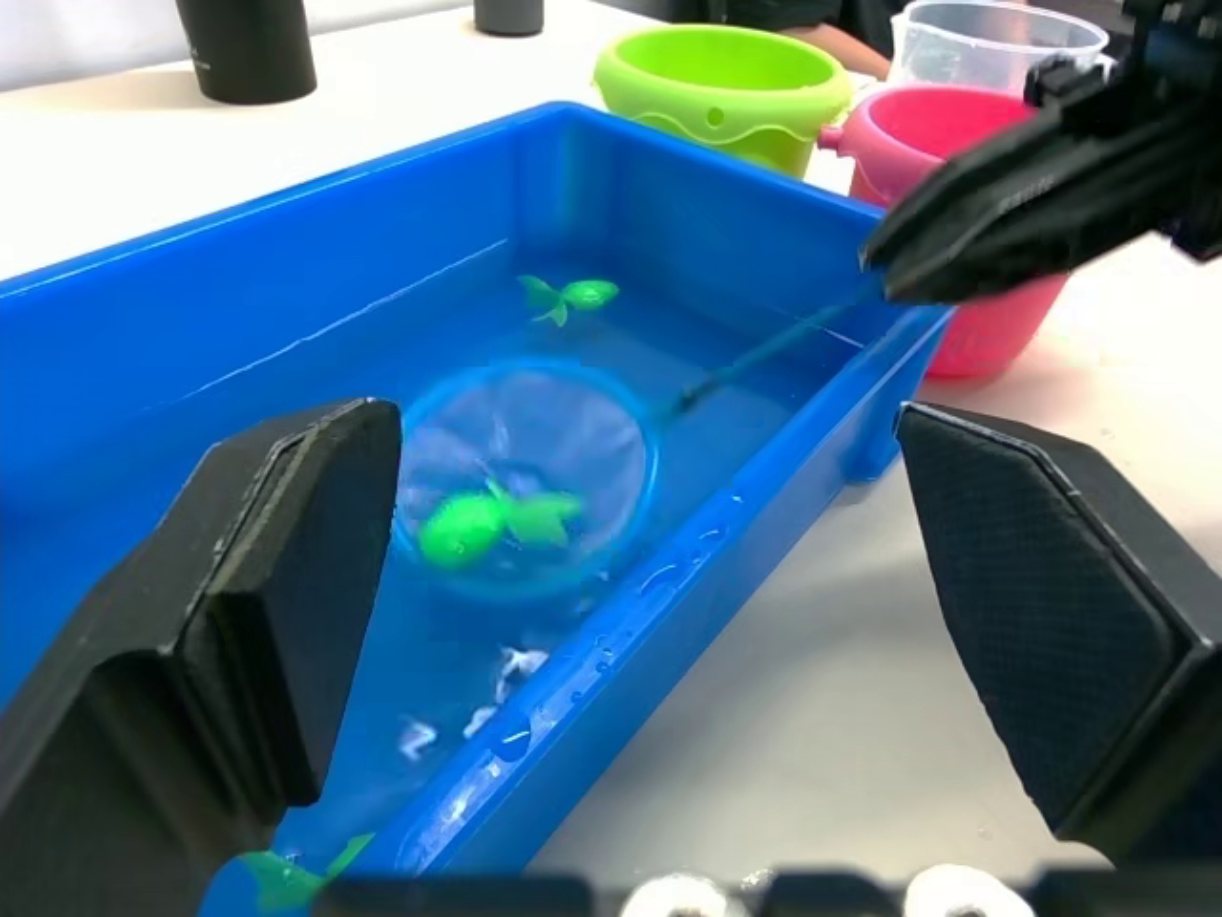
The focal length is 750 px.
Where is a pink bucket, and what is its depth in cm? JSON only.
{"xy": [936, 113], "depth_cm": 33.3}
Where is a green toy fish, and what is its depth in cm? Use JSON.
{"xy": [468, 524], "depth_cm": 20.6}
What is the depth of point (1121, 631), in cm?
6.1
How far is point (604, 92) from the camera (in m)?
0.323
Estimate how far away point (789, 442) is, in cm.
16.4
